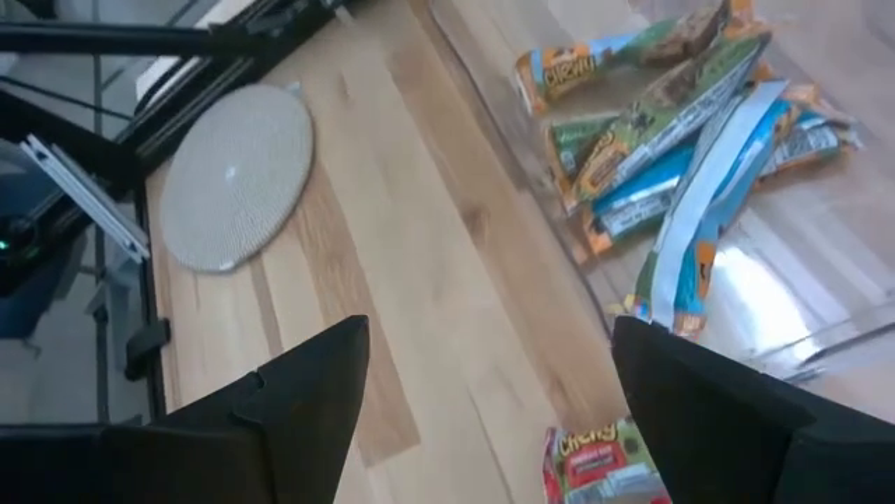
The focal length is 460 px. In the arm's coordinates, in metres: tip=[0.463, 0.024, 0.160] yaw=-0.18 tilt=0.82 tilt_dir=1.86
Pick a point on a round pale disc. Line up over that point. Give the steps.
Round pale disc: at (239, 177)
Spot straight below the gripper: (600, 380)
Offset right in the image ≈ -0.309 m
Offset up in the image ≈ 0.197 m
Image right, in the arm's axes = (cos(yaw), sin(yaw)) = (cos(-0.18), sin(-0.18)) = (0.984, -0.179)
Image up, in the arm's axes = (-sin(yaw), cos(yaw)) = (0.179, 0.984)
Move = offset right * image right + offset up * image up = -0.309 * (0.984, -0.179) + 0.197 * (0.179, 0.984) = (-0.269, 0.249) m
New position = tip + move = (0.463, 0.024) + (-0.269, 0.249) = (0.194, 0.273) m
Length of the move = sqrt((-0.269)^2 + 0.249^2) = 0.367 m
Lined up to begin with (within 0.02 m)? 0.367 >= 0.02, so no
